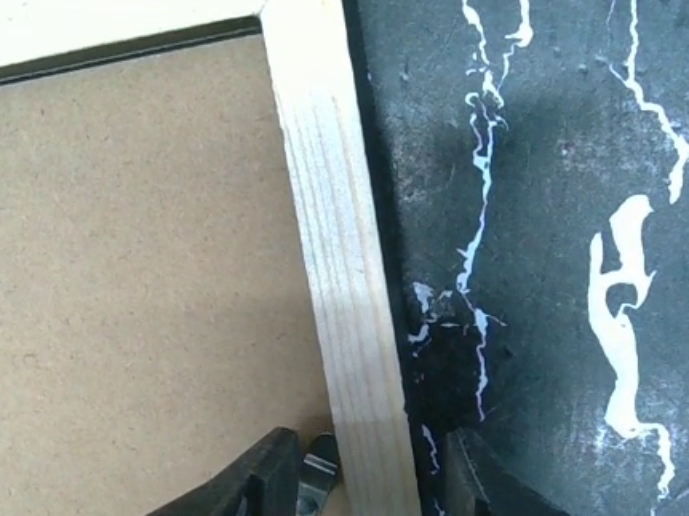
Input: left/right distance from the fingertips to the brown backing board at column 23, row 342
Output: 78mm to the left
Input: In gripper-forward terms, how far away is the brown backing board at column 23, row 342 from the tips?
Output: 22mm
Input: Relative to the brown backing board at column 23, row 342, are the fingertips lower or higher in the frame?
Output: lower
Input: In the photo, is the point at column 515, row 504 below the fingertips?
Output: yes
